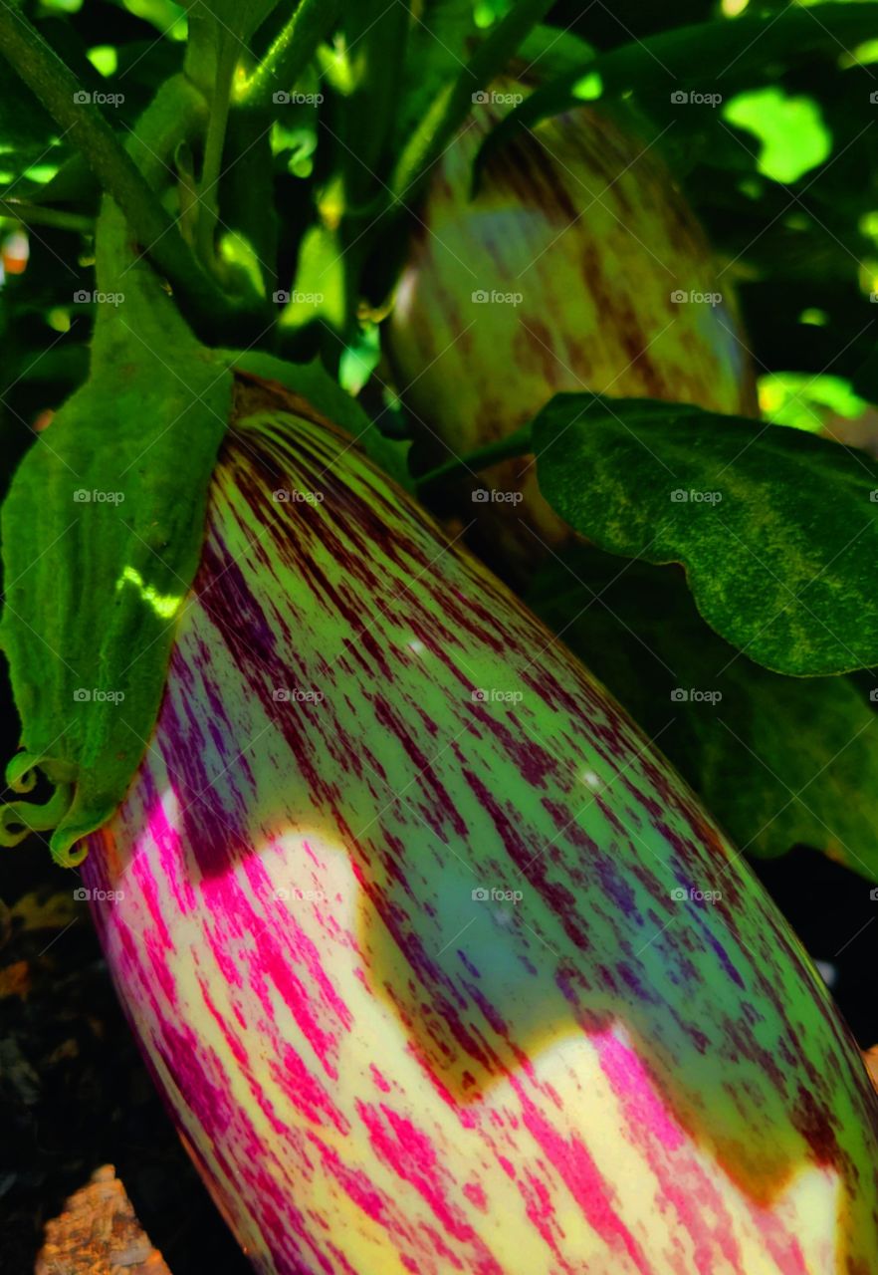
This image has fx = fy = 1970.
Operator: Not the length, the width: how wide is the striped eggplant @ 551,303?
Robot: around 0.085m
Operator: What's the camera depth reading for the striped eggplant @ 551,303?
Robot: around 0.457m
